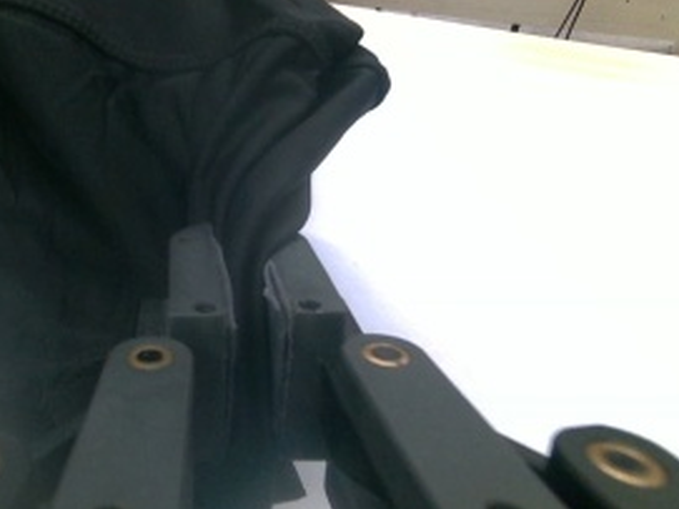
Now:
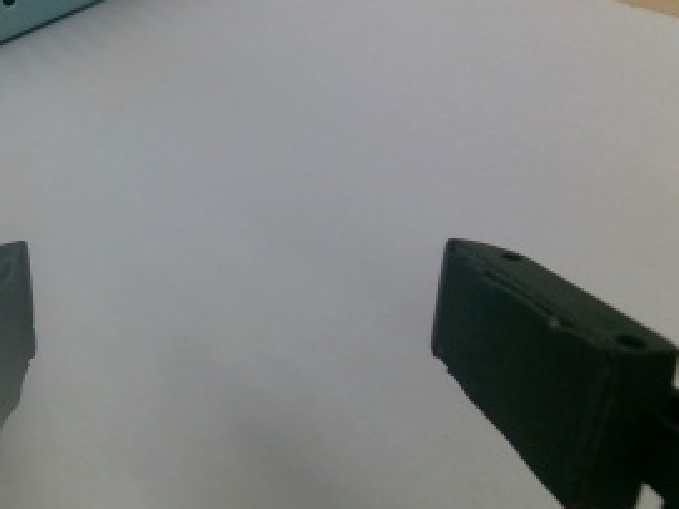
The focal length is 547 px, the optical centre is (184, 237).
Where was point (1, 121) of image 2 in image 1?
hidden
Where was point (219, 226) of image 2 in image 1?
hidden
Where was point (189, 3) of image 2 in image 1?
hidden
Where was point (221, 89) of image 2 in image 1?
hidden
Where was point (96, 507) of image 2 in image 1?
out of view
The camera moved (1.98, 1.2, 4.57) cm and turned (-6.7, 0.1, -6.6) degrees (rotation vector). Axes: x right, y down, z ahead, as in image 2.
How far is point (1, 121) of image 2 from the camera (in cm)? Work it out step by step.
Same point in image 1: hidden, so can't triangulate
Depth by eye ≈ 26.0 cm
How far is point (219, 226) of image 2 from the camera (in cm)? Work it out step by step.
Same point in image 1: hidden, so can't triangulate
Depth by eye ≈ 20.7 cm
